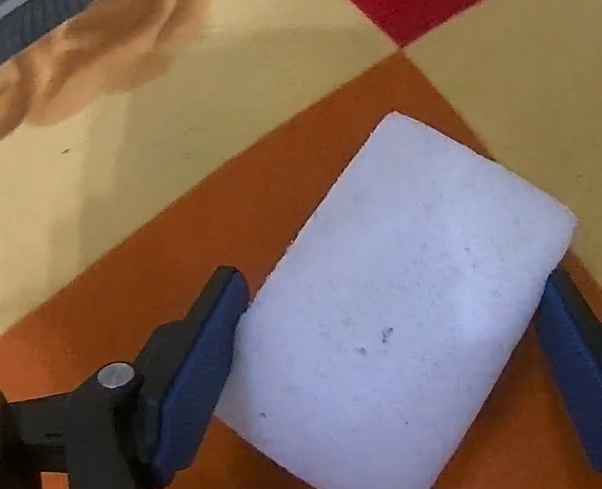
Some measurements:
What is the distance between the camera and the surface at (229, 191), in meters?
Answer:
0.161 m
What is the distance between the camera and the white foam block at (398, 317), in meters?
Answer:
0.107 m
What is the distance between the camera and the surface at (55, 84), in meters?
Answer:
0.198 m
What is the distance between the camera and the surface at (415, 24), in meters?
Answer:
0.171 m
